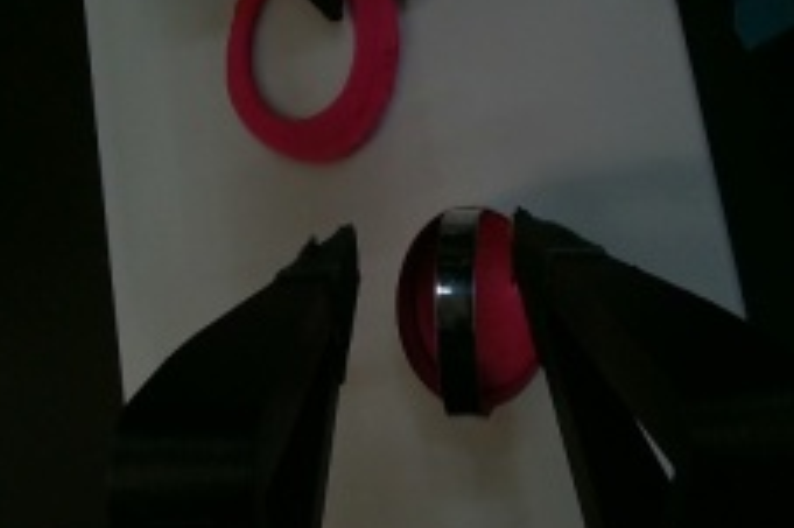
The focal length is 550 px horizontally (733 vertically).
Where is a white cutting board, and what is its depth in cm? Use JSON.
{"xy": [543, 68], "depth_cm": 23.1}
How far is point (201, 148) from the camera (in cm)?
26.3
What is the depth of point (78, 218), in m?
0.275
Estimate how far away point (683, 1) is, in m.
0.221
